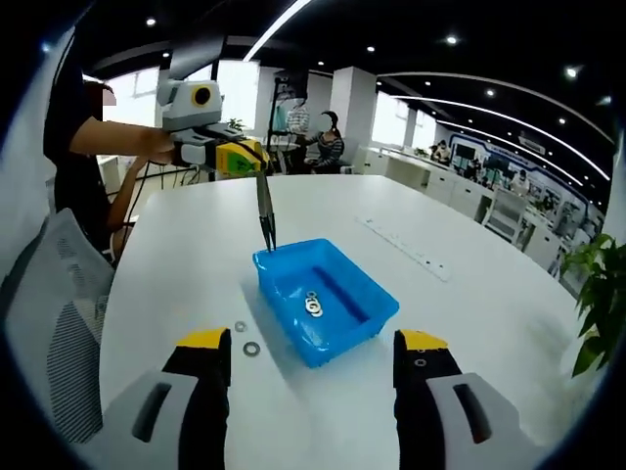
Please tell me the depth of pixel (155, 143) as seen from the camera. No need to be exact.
Around 20 cm
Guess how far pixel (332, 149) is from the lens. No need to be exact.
Around 212 cm
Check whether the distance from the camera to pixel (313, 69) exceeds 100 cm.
Yep
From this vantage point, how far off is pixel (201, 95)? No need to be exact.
Around 18 cm
